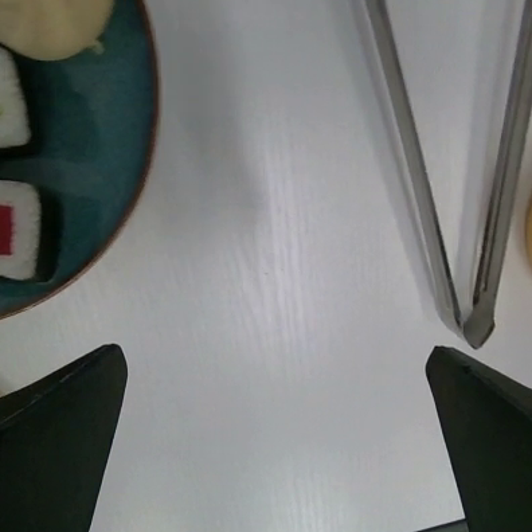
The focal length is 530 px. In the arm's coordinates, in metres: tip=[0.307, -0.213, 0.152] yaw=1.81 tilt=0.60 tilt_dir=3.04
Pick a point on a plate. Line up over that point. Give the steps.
Plate: pixel (92, 101)
Going straight down, the gripper lands at: (223, 251)
Gap right in the picture: about -0.058 m
Gap up in the picture: about 0.074 m
Picture right, in the arm's axes = (cos(yaw), sin(yaw)) = (cos(1.81), sin(1.81)) = (-0.237, 0.972)
Picture up, in the arm's axes = (-sin(yaw), cos(yaw)) = (-0.972, -0.237)
Move = gap right * picture right + gap up * picture up = -0.058 * (-0.237, 0.972) + 0.074 * (-0.972, -0.237) = (-0.058, -0.074) m
Target = tip + move = (0.307, -0.213) + (-0.058, -0.074) = (0.249, -0.287) m
Distance to move = sqrt((-0.058)^2 + (-0.074)^2) = 0.094 m
Already lined up (within 0.02 m)? 0.094 >= 0.02, so no
